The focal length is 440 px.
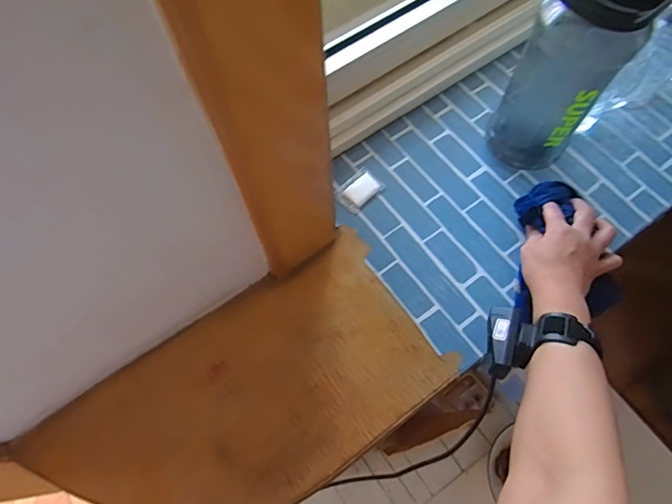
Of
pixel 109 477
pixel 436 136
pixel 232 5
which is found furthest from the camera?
pixel 436 136

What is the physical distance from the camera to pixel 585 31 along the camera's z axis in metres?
0.436

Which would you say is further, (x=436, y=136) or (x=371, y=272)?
(x=436, y=136)

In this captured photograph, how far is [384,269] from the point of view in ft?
1.844

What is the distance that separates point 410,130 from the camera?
0.641 m

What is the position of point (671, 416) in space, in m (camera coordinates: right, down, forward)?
(0.936, 0.459, 1.245)

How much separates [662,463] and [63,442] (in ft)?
3.659

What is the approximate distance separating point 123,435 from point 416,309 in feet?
1.202

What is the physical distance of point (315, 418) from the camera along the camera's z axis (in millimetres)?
492

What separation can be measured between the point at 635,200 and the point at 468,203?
0.716 ft

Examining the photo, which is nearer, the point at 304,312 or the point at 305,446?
the point at 305,446

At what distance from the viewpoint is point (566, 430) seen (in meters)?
0.331

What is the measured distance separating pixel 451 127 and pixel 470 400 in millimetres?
532

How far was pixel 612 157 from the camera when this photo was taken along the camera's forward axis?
2.015ft

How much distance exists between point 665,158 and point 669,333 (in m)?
1.009

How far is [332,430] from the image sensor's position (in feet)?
1.599

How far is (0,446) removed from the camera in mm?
462

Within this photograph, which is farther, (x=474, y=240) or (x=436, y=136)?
(x=436, y=136)

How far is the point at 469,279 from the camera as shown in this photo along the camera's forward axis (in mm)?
552

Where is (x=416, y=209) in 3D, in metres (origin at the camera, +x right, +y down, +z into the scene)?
(0.108, -0.058, 0.592)

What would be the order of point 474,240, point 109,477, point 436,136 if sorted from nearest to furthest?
1. point 109,477
2. point 474,240
3. point 436,136

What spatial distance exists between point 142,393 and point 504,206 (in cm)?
51.2

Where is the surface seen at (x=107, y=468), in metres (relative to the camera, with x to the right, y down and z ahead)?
(-0.249, 0.236, 0.473)
